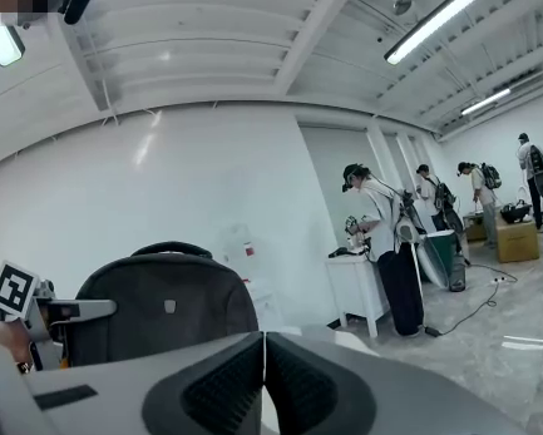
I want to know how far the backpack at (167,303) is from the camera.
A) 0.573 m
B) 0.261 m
B
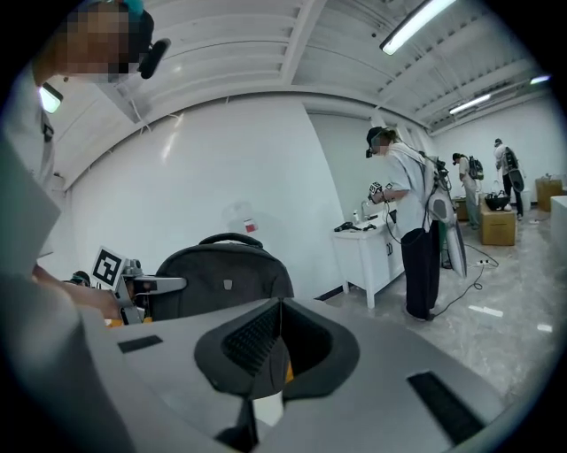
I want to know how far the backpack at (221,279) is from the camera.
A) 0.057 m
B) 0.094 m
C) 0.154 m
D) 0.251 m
D
